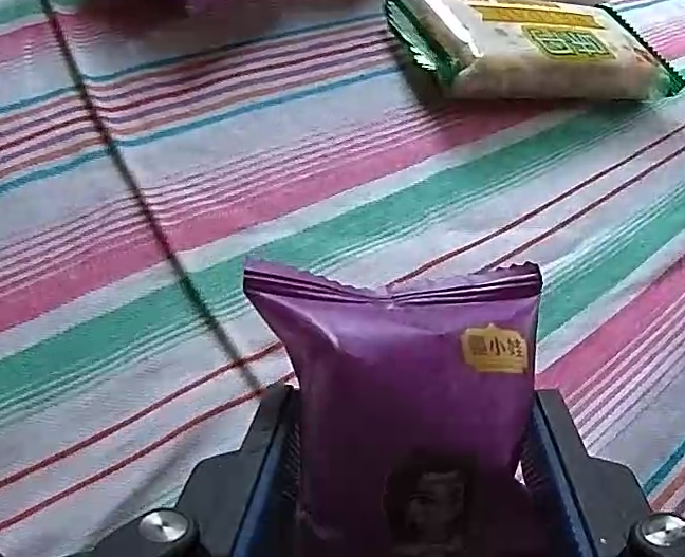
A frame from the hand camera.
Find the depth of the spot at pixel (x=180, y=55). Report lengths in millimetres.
193mm
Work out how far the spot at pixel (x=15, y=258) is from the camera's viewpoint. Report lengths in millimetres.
141mm
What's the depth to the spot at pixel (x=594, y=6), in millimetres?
256mm
